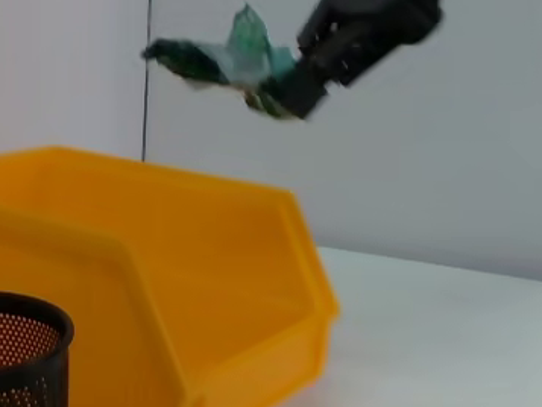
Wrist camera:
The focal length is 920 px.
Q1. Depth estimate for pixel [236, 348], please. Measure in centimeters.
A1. ~51.9cm

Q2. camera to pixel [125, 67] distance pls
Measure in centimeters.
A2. ~82.9cm

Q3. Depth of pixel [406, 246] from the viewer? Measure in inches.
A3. ~32.7in

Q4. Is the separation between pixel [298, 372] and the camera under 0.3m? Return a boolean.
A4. false

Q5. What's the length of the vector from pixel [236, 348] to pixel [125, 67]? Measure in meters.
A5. ~0.387m

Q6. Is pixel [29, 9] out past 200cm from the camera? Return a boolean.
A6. false

